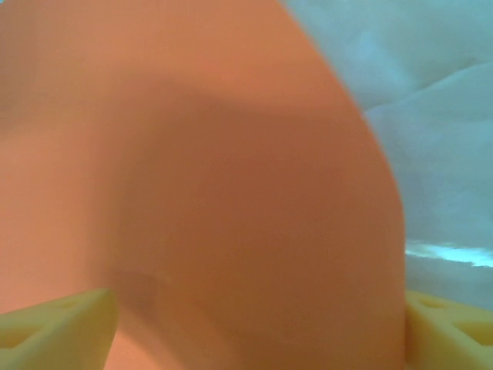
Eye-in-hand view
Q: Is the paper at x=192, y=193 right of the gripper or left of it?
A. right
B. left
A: B
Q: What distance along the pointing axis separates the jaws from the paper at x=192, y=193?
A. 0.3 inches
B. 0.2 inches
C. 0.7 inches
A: C
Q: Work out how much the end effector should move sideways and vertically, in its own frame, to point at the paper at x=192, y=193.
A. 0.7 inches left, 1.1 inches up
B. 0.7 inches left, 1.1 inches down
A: A
